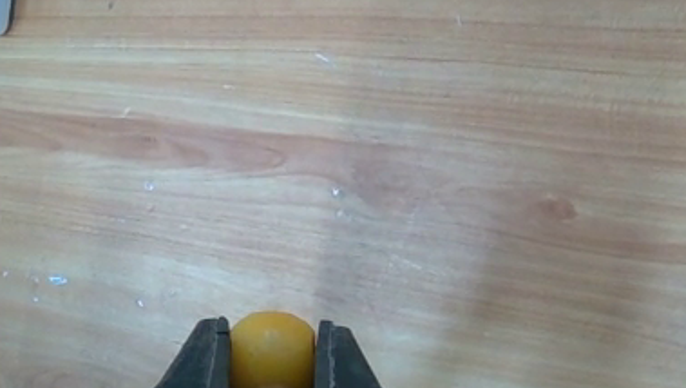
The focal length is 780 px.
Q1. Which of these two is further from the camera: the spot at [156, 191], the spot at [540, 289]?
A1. The spot at [156, 191]

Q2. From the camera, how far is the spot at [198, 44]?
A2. 25.5 centimetres

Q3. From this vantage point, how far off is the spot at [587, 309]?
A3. 20.8 centimetres

